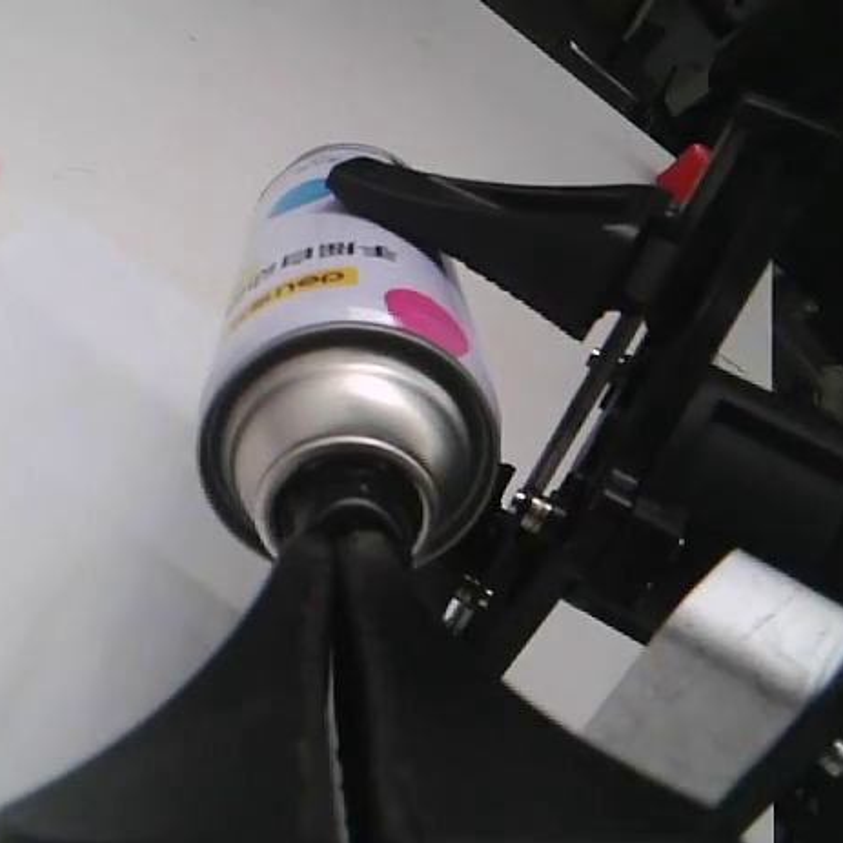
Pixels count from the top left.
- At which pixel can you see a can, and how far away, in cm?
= (355, 374), 14.4 cm
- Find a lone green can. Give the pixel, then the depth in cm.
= no lone green can in view
